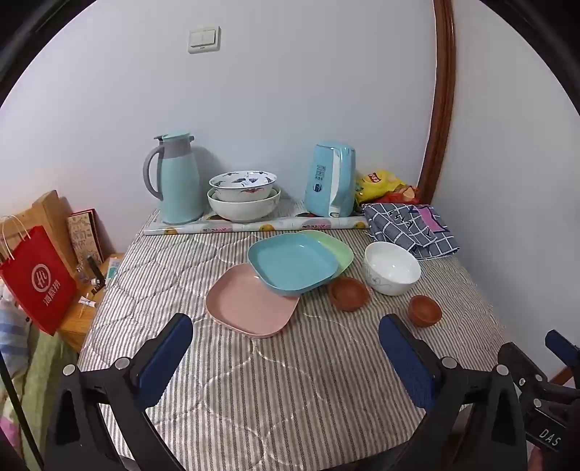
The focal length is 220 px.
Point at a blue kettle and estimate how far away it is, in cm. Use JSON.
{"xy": [178, 193], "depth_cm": 51.1}
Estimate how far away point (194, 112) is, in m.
0.51
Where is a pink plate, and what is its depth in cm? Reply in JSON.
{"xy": [238, 301], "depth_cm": 36.9}
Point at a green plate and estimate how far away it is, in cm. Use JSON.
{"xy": [341, 250], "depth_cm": 47.6}
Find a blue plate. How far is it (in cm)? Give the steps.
Location: (293, 263)
Opposite edges: (260, 277), (323, 246)
Span in pixels = √((323 - 260)² + (277 - 246)²) = 70 px
Physical span ≈ 13.1 cm
Depth = focal length · physical span / span in pixels = 220 · 13.1 / 70 = 41.2 cm
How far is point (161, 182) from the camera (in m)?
0.49
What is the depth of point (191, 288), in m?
0.39
